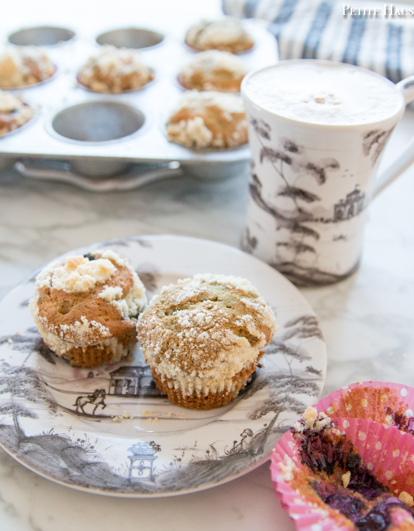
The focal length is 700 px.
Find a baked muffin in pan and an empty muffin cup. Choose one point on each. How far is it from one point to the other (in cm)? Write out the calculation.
Baked muffin in pan: pixel (115, 71), depth ≈ 55.8 cm
Empty muffin cup: pixel (97, 121), depth ≈ 55.1 cm
Gap across the image ≈ 4.3 cm
Depth gap = 55.8 − 55.1 = 0.7 cm
Total distance = √(gap across the image² + depth gap²) = √(4.3² + 0.7²) = 4.4 cm
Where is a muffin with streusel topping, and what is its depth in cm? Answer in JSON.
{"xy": [204, 339], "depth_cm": 34.6}
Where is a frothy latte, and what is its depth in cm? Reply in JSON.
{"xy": [324, 93], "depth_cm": 39.1}
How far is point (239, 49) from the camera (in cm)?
62.6
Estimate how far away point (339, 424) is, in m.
0.319
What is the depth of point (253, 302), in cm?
36.7
